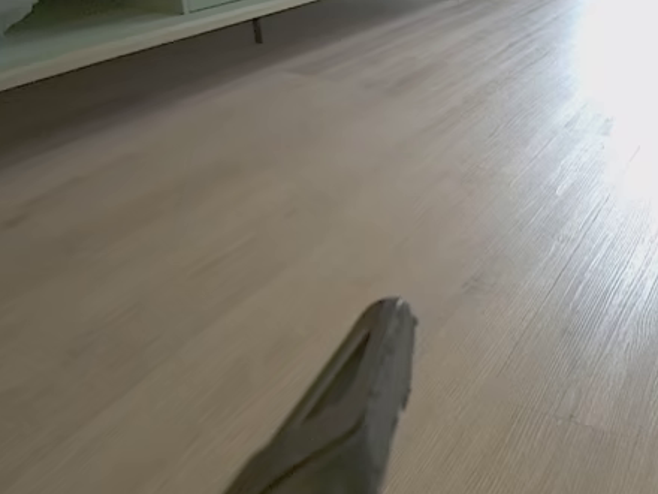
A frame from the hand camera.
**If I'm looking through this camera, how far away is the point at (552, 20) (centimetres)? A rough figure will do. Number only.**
239

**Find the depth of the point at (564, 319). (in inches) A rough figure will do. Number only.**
38

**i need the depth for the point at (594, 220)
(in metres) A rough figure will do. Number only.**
1.19

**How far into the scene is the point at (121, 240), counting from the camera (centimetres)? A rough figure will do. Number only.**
123

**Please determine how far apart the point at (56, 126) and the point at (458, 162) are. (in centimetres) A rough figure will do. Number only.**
79

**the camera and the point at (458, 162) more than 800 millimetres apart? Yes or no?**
Yes.

